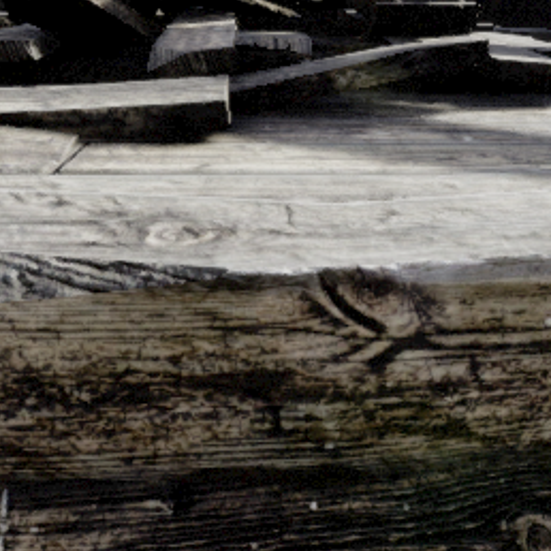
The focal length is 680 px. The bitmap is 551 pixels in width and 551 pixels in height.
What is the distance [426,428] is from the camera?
4.02 ft

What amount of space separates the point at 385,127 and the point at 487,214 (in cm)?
125

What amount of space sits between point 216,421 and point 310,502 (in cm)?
22

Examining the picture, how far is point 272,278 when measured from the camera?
1.13 meters

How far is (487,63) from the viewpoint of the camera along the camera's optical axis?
9.47 feet

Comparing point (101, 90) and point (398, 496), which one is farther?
point (101, 90)

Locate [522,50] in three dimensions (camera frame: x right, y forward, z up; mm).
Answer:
(1343, 3426, 1223)

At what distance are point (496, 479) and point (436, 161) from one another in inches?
41.4

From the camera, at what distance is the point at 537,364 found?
1189 mm

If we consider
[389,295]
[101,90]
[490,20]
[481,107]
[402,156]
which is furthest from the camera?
[490,20]

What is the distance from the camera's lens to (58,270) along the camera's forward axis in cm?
119

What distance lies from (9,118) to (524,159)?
1.63 metres

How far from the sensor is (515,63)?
2.94 meters

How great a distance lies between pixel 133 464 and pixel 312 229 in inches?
19.6

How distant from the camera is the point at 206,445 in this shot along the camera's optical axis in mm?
1241

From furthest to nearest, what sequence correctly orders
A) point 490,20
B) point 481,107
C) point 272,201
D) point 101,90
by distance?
1. point 490,20
2. point 481,107
3. point 101,90
4. point 272,201

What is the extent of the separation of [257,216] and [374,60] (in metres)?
1.68

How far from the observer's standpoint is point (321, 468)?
4.09ft

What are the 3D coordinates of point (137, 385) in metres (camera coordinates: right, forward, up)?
(-0.21, 1.21, -0.17)

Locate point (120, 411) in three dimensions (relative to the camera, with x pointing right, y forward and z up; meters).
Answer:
(-0.24, 1.23, -0.21)

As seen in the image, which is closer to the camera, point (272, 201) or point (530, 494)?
point (530, 494)

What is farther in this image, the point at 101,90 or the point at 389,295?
the point at 101,90

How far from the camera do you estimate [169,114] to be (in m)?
2.25
